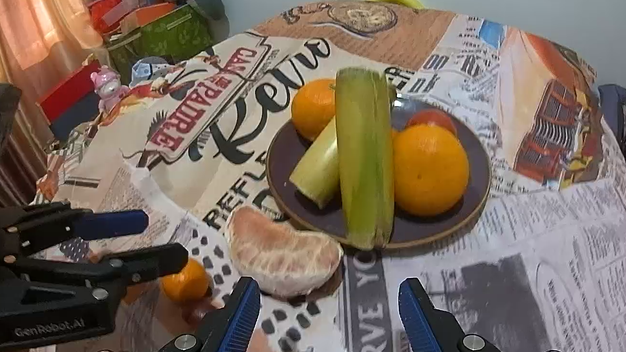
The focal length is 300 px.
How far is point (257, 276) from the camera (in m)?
0.175
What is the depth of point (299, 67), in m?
0.376
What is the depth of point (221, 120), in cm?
32.2
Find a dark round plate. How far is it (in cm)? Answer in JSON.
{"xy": [286, 149], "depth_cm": 26.9}
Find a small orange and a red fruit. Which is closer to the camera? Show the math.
Small orange: pixel (430, 159), depth ≈ 18.3 cm
Red fruit: pixel (430, 116), depth ≈ 22.7 cm
Comparison: 18.3 < 22.7
Closer: small orange
